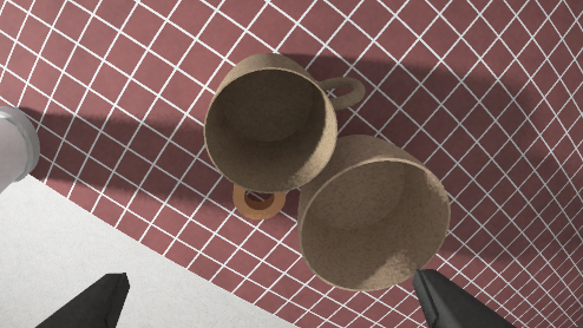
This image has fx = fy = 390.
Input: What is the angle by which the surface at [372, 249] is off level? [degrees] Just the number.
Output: 80
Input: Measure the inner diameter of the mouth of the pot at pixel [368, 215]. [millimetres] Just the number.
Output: 140
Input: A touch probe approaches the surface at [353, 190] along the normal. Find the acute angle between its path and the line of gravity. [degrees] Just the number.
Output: 0
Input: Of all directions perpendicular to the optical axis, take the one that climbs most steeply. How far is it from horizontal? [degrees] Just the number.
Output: 24
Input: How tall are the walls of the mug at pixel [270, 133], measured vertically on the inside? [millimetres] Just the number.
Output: 103
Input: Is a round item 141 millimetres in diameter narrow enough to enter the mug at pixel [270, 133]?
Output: Nope.
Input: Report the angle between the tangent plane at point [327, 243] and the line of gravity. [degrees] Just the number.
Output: 10
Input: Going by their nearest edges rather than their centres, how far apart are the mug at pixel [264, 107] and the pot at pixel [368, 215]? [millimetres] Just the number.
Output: 15
